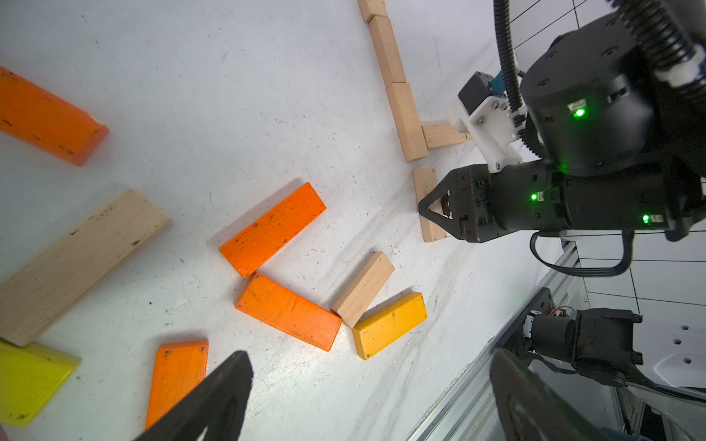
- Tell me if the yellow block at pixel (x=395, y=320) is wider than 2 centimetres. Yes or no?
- Yes
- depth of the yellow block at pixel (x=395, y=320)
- 26.3 centimetres
